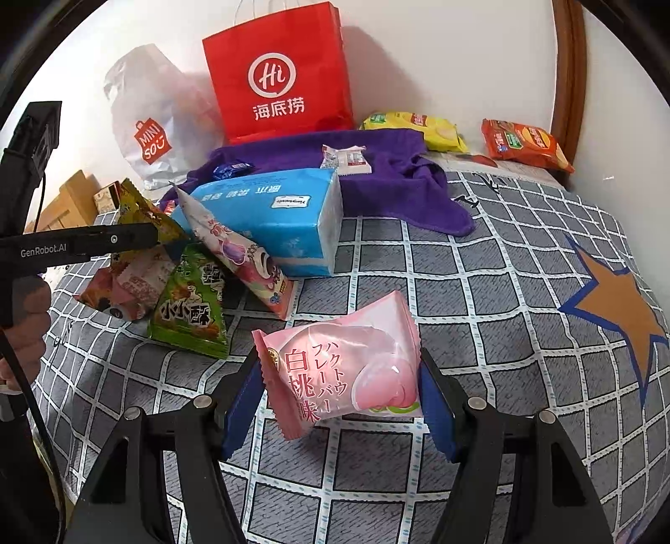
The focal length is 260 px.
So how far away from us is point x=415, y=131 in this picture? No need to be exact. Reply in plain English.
The distance between the lens and point x=415, y=131 is 0.33 metres.

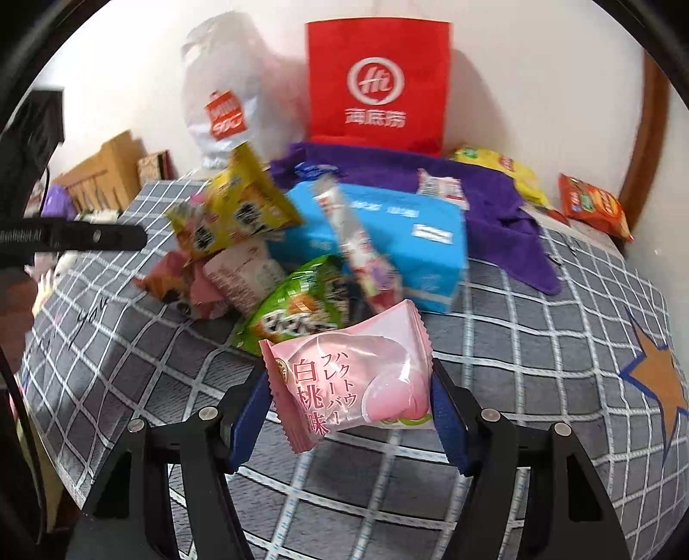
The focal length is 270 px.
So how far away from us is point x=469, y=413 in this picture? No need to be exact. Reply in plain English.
The distance between the lens and point x=469, y=413 is 0.07 metres.

